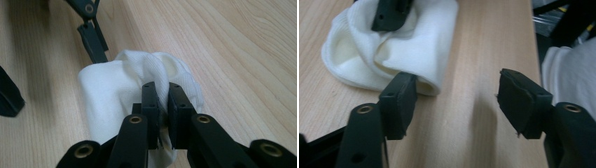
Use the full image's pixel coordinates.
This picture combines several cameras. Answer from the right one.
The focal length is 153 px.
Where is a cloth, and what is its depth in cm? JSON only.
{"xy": [405, 52], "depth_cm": 8.6}
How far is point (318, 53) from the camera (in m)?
0.115
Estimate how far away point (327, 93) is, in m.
0.104
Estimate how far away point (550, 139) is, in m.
0.062
